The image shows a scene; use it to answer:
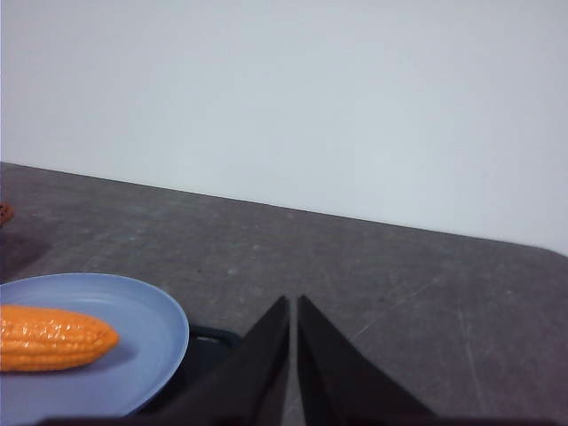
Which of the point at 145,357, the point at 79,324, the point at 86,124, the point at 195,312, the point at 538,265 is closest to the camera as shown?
the point at 79,324

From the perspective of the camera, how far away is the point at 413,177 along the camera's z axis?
2.284 ft

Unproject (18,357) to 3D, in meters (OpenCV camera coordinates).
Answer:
(-0.195, 0.104, 0.286)

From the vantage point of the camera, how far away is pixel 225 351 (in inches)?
14.22

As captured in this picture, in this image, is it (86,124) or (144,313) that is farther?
(86,124)

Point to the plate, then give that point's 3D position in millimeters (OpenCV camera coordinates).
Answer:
(152,341), at (-121, 113, 350)

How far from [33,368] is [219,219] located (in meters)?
0.39

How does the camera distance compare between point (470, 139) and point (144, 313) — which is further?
point (470, 139)

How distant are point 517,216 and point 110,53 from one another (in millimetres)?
754

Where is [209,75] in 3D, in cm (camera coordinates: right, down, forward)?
(-13.8, -23.1, 68.1)

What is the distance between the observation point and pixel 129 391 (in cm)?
29.6

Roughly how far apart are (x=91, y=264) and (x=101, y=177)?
34.4cm

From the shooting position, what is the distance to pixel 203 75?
0.68 meters

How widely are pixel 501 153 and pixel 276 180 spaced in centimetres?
38.3

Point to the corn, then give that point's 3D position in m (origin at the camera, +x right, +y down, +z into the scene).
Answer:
(53,337), at (-0.173, 0.092, 0.293)

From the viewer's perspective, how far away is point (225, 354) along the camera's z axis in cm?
35.7

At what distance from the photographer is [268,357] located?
0.274ft

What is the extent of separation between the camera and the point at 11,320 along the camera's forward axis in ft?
0.96

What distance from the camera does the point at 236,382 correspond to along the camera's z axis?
0.07m
